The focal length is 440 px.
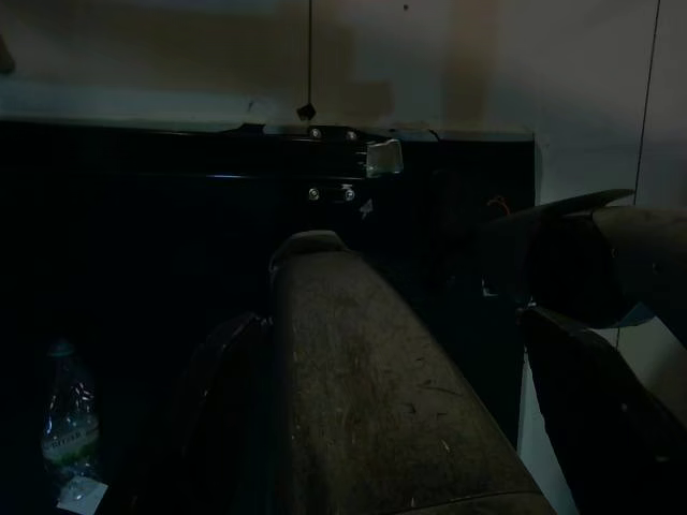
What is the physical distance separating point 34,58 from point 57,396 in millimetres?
282

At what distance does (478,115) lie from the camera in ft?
1.334

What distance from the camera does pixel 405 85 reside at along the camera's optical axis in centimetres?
39.3

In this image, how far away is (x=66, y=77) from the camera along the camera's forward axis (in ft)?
1.140

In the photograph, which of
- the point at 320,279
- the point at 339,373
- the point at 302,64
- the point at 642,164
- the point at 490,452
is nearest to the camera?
the point at 490,452

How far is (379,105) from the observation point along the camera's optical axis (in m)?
0.393

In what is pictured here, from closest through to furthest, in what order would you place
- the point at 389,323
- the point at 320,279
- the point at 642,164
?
the point at 389,323
the point at 320,279
the point at 642,164

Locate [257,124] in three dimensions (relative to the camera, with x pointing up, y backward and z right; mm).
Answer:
(115, -383, -79)

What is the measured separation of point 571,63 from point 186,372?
0.459 m

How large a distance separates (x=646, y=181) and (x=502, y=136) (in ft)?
0.567

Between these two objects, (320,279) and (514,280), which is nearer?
(320,279)

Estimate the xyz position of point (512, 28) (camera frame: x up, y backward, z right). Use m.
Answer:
(0.208, -0.397, 0.151)

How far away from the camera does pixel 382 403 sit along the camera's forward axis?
4.28 inches

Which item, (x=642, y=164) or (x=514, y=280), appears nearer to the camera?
(x=514, y=280)

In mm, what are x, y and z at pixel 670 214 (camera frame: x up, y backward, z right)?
(20, -204, 151)

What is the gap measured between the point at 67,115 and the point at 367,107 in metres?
0.249

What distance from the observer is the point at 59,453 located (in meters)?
0.383

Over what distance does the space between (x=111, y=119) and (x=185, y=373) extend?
0.353 metres

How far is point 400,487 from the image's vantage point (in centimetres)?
8.8

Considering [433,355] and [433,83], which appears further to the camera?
[433,83]

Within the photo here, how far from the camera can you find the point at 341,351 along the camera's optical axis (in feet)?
0.422

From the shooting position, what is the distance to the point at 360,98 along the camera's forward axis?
0.390 meters

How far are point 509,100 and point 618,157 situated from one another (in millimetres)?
134
